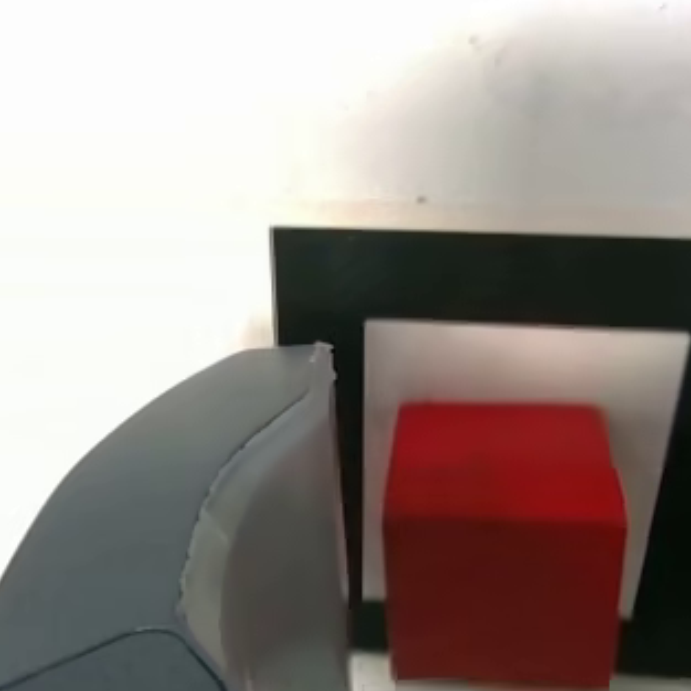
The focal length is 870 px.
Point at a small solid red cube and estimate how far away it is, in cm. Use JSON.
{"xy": [506, 508], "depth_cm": 14.5}
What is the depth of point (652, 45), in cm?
13.9
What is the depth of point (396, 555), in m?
0.150
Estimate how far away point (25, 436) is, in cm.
19.6
